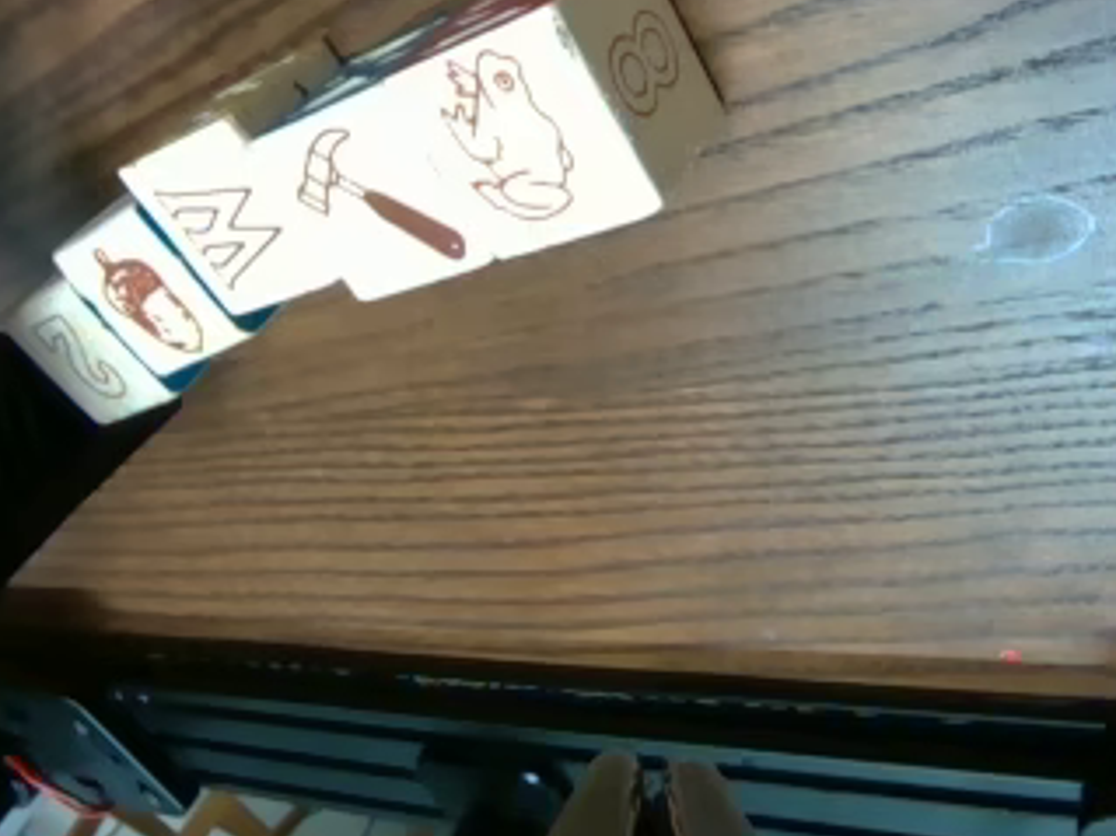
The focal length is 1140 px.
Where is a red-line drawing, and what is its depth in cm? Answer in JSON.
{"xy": [505, 131], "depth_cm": 14.9}
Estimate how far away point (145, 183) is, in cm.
18.3
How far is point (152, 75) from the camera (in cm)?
20.8
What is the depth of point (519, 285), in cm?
21.0
